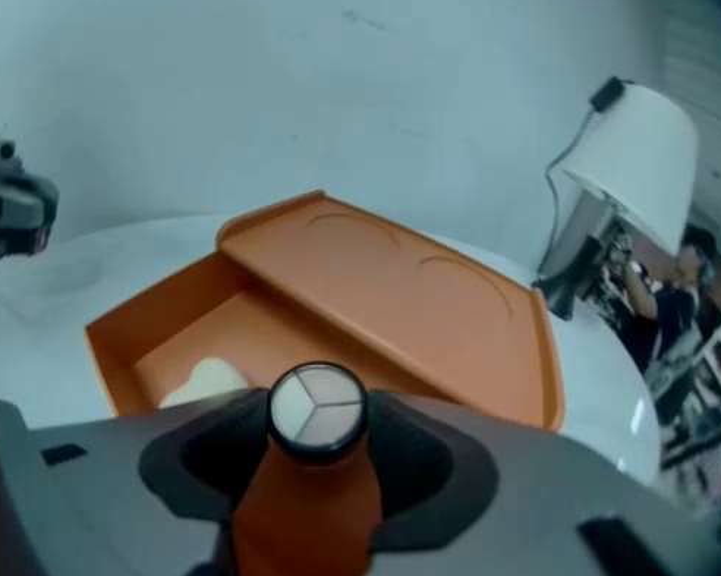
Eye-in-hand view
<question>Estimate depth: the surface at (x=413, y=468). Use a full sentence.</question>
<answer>The camera is separated from the surface at (x=413, y=468) by 6.8 centimetres.</answer>
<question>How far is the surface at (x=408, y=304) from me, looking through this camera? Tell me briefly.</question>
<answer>The camera depth at the surface at (x=408, y=304) is 14.1 centimetres.</answer>
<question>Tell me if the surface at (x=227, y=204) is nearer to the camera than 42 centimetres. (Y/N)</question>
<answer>Y</answer>
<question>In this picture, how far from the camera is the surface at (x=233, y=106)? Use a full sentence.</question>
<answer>Relative to the camera, the surface at (x=233, y=106) sits at a depth of 21.1 centimetres.</answer>
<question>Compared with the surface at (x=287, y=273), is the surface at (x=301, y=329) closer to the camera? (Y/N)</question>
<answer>N</answer>
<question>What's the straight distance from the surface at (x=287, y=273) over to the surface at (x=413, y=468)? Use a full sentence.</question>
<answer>The vector from the surface at (x=287, y=273) to the surface at (x=413, y=468) has a length of 12.0 centimetres.</answer>
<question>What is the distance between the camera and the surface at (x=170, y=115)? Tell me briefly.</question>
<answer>The surface at (x=170, y=115) is at a depth of 17.9 centimetres.</answer>
